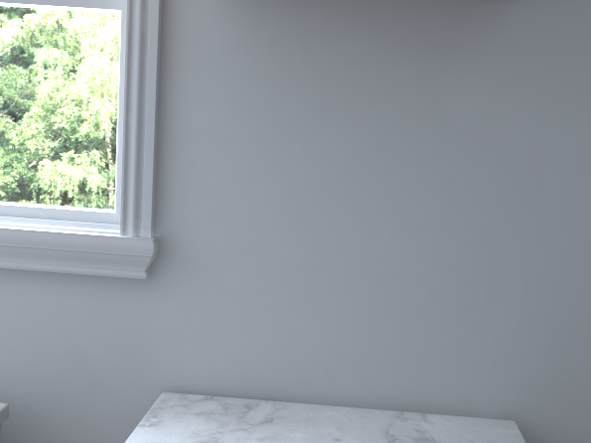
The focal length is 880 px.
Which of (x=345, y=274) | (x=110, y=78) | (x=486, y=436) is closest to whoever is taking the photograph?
(x=486, y=436)

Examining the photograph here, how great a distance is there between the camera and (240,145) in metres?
2.01

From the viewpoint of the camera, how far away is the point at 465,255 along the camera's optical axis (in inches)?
78.5

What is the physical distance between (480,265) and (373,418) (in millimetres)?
423

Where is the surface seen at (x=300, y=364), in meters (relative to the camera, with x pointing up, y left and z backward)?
(-0.33, -0.01, -2.05)

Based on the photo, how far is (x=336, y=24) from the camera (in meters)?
1.96

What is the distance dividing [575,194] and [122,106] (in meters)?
1.05

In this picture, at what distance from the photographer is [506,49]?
194cm

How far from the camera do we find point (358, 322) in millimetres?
2028

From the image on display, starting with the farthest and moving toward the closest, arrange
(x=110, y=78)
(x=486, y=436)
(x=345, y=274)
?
(x=110, y=78) → (x=345, y=274) → (x=486, y=436)

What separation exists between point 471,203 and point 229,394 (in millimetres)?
718

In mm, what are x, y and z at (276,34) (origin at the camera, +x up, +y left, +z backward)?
(412, 41, -1975)

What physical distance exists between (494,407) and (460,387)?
0.09 metres

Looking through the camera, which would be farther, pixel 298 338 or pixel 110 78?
pixel 110 78

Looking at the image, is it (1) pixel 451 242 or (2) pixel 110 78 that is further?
(2) pixel 110 78

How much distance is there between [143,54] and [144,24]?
0.06m

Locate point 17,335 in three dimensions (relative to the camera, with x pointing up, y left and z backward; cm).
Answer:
(-27, 66, -209)

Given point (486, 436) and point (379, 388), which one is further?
point (379, 388)

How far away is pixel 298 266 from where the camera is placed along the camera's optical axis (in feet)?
6.64

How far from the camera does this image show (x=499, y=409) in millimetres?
2026

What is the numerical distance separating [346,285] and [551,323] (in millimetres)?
478

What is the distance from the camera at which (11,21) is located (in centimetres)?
1385

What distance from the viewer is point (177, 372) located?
207 centimetres
